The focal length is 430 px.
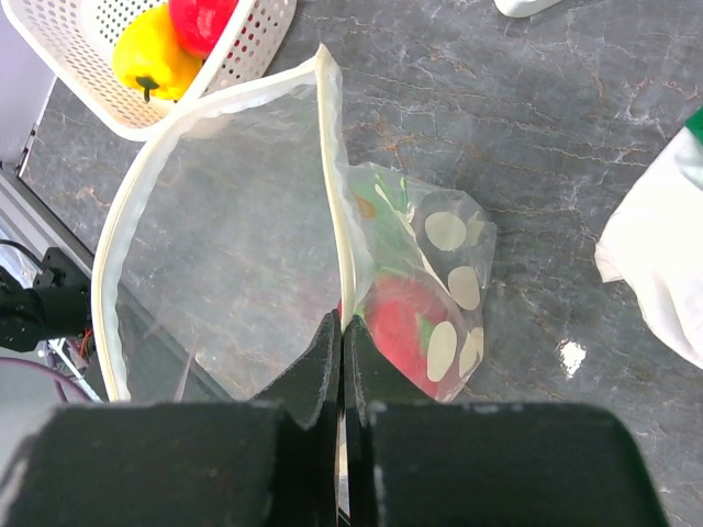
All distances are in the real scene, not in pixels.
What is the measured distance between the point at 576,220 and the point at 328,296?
8.42 inches

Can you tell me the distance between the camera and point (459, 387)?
1.081 feet

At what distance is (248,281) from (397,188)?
180 mm

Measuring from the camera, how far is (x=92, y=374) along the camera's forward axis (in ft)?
1.731

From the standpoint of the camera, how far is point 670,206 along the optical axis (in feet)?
0.900

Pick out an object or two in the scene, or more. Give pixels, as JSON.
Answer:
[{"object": "pale zipper", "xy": [331, 165]}]

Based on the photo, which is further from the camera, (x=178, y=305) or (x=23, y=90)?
(x=23, y=90)

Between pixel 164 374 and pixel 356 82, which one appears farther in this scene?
pixel 164 374

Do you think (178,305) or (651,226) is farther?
(178,305)

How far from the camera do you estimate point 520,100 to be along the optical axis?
332 millimetres

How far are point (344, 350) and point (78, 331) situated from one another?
0.514m

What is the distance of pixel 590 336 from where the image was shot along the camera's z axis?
0.311 metres

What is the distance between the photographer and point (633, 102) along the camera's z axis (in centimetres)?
30.1

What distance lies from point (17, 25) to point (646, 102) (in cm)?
60.9

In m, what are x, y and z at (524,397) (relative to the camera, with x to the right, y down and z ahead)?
(0.135, 0.103, 0.329)

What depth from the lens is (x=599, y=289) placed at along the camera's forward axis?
0.309m

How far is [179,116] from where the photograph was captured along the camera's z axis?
171mm

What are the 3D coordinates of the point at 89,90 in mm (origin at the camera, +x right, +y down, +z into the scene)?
(-257, -172, 420)
